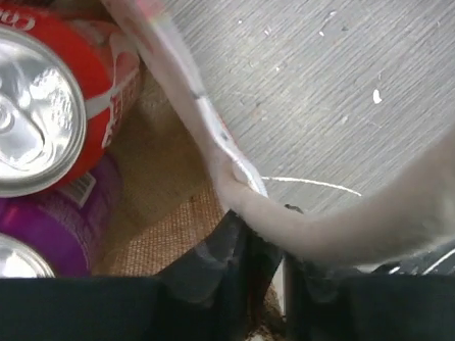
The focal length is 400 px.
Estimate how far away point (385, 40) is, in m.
0.26
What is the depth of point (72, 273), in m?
0.15
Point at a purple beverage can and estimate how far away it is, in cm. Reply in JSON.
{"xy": [45, 234], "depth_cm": 14.5}
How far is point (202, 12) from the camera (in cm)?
23.0
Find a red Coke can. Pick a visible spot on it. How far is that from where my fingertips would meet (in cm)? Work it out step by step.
Where the fingertips would meet: at (265, 210), depth ≈ 14.9 cm
Red Coke can: at (43, 86), depth ≈ 12.0 cm
Ahead = object depth - fingertip depth = 12.0 - 14.9 = -2.9 cm
Right of the fingertips ≈ -6.7 cm
Down from the fingertips ≈ -4.1 cm
Straight-line distance = √(ahead² + right² + down²) = √((-2.9)² + (-6.7)² + (-4.1)²) = 8.4 cm
